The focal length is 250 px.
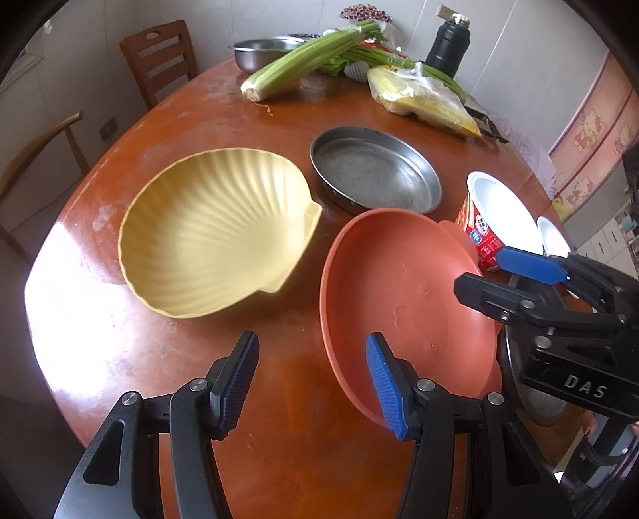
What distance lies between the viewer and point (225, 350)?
0.466ft

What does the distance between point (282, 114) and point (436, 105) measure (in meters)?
0.261

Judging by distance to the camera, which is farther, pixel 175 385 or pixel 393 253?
pixel 393 253

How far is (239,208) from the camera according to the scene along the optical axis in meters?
0.183

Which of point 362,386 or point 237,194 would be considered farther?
point 237,194

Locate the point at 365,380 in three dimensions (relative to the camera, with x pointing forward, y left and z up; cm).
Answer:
(13.3, -2.9, -6.3)

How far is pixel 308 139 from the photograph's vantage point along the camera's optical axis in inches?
10.09

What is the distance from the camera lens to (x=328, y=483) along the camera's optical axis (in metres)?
0.111

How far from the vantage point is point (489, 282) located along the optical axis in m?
0.107

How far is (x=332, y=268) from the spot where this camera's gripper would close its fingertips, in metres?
0.043

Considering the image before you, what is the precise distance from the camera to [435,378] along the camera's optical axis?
0.146 m

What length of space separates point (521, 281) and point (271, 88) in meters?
0.374

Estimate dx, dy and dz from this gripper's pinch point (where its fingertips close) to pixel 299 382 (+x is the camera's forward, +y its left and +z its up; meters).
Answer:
(0.010, 0.009, -0.032)

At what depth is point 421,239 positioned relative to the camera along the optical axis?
18.5 cm

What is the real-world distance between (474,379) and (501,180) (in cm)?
37.4

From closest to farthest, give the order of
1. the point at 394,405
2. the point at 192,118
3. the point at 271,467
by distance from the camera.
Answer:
the point at 394,405, the point at 271,467, the point at 192,118

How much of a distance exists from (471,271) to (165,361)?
233 mm

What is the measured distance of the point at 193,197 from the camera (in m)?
0.181

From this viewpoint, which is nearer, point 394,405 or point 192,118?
point 394,405

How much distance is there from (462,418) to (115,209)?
290 millimetres

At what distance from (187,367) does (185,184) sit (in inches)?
5.70

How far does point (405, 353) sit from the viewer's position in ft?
0.504

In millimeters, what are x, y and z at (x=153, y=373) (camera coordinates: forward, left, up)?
(125, 104, -65)

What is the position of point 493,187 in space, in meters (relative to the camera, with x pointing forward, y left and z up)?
(0.207, -0.195, 0.095)

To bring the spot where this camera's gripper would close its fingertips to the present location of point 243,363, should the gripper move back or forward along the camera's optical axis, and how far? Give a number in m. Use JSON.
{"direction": "back", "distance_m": 0.040}

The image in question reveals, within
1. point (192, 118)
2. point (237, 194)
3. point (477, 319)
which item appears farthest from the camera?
point (192, 118)

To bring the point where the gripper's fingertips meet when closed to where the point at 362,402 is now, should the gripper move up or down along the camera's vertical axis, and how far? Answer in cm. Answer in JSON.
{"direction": "down", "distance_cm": 3.1}
